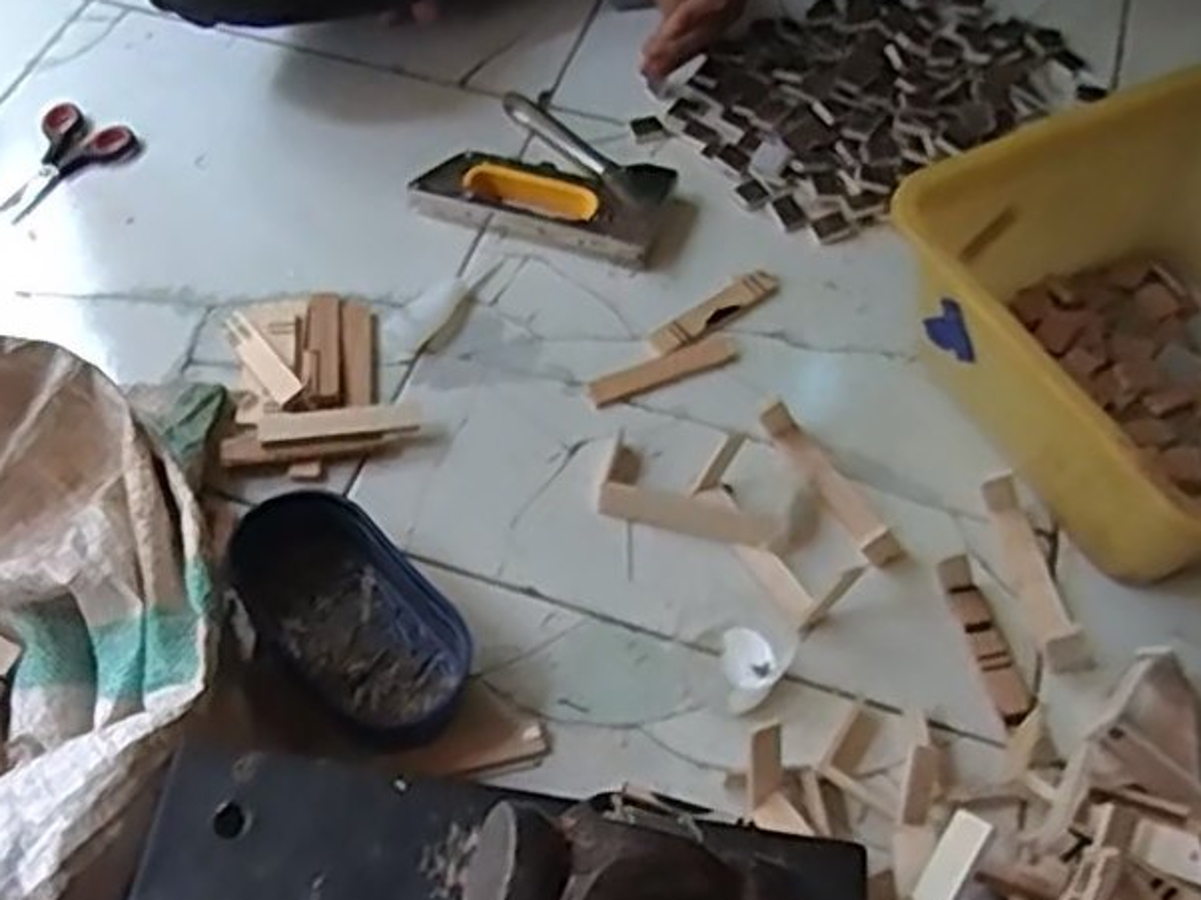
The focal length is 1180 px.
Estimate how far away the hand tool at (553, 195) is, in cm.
85.0
